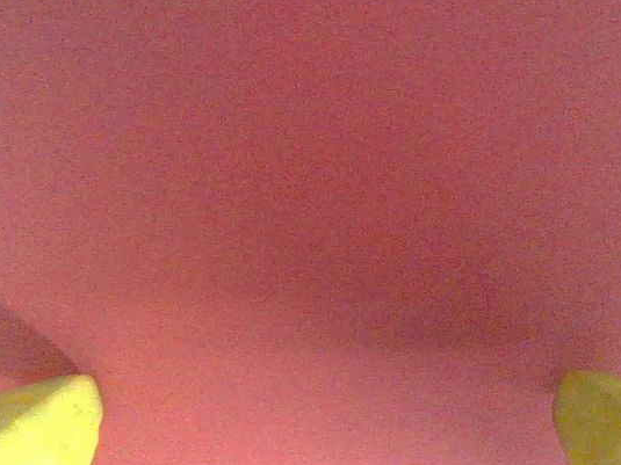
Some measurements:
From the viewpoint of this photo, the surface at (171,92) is 2.8 inches away.
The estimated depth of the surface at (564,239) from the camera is 3.3 inches.
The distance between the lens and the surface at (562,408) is 3.6 inches.
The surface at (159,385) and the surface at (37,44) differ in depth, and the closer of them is the surface at (37,44).
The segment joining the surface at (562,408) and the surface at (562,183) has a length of 1.8 inches.
